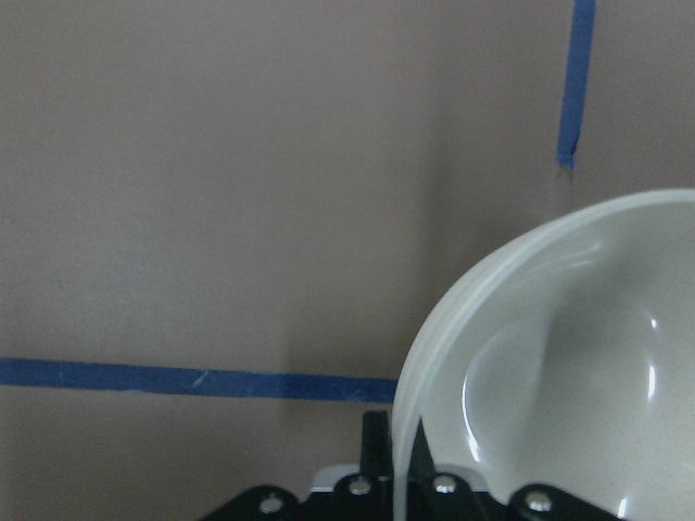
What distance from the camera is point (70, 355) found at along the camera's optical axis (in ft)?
0.590

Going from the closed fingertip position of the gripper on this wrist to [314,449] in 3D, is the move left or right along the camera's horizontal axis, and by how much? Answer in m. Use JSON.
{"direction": "left", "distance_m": 0.026}

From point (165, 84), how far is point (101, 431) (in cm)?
12.8

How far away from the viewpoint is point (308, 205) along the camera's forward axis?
190 millimetres

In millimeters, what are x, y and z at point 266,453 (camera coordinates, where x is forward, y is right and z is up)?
(192, -32, -73)

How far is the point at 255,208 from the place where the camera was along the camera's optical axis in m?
0.187

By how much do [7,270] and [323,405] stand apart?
0.123 meters

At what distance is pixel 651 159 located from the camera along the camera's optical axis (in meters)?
0.212

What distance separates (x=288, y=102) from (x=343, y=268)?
6.6cm

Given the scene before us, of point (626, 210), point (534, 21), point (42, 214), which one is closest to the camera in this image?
point (626, 210)

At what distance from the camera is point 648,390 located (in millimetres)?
201

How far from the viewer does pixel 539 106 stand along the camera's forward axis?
0.203 m

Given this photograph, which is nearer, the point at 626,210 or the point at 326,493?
the point at 326,493

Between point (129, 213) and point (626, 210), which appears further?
point (129, 213)

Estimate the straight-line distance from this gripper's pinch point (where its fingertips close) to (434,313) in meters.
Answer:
0.046

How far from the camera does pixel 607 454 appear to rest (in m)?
0.203

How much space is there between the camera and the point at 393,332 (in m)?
0.197

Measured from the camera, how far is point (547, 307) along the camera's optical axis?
0.663ft

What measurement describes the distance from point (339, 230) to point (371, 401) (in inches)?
2.67

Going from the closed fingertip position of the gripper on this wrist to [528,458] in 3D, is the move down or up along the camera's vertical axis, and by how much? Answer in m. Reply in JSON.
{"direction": "down", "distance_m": 0.023}

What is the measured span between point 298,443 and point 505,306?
0.318 ft

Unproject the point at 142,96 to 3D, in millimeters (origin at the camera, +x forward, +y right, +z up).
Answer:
(180, -74, 60)

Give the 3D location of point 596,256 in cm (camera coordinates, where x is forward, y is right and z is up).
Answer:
(18.8, 9.2, 0.2)

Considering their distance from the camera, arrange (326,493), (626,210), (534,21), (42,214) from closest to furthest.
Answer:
(326,493), (626,210), (42,214), (534,21)

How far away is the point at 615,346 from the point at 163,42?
0.208m

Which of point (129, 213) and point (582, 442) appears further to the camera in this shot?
point (582, 442)

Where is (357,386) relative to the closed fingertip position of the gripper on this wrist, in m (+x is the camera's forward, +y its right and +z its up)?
(0.036, -0.010, 0.009)
